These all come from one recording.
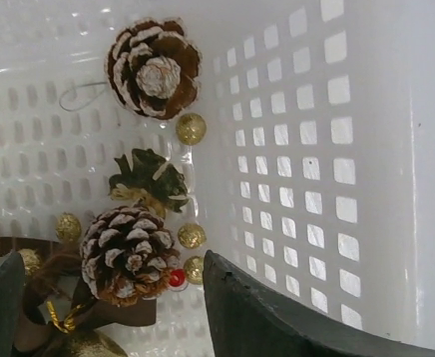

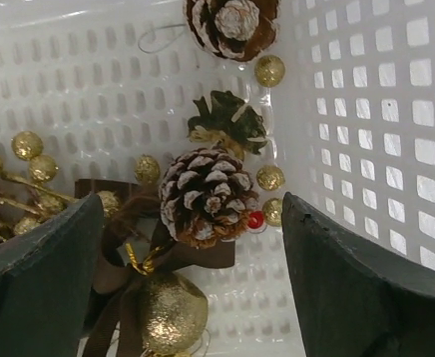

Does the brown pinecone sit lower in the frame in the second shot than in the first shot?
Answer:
no
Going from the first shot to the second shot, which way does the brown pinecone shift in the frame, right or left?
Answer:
right
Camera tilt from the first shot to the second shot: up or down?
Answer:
down
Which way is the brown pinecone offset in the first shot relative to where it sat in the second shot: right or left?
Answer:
left
